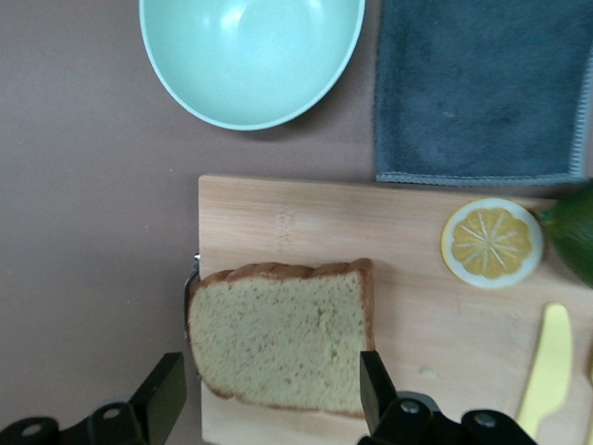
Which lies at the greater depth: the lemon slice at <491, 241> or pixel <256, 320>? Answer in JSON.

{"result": "pixel <256, 320>"}

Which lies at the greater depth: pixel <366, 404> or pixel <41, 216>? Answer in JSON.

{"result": "pixel <41, 216>"}

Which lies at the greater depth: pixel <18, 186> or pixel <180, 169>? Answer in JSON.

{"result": "pixel <18, 186>"}

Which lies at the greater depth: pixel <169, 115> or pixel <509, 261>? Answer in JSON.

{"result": "pixel <169, 115>"}

